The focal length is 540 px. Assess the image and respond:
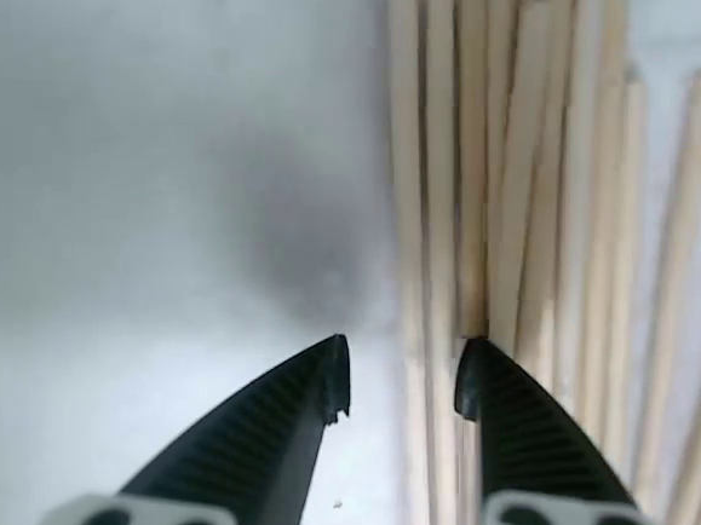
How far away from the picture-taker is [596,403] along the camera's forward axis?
0.141 meters

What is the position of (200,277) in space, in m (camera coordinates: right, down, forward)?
(-0.035, 0.004, 0.129)

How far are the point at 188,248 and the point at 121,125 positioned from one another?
0.097 feet

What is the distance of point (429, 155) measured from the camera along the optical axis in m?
0.121

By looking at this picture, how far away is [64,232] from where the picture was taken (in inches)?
4.90

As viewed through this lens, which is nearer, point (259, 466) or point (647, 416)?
point (259, 466)

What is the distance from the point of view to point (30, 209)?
12.2 centimetres

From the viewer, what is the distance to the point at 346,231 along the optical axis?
5.01 inches

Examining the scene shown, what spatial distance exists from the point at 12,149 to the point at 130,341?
49 mm

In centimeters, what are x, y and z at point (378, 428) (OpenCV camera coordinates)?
(0.7, 4.4, 14.4)

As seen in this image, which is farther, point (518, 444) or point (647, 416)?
point (647, 416)

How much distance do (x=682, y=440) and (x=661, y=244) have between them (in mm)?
59

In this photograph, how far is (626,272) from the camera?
0.130 metres

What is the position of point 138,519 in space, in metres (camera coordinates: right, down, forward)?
(-0.028, 0.035, 0.075)

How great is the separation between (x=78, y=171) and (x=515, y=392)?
4.03 inches

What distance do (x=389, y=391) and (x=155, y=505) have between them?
0.073m

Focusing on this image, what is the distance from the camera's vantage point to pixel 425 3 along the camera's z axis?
4.46 inches

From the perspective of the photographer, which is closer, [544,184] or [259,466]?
[259,466]

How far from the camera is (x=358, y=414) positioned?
142 mm

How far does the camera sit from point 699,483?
149 millimetres
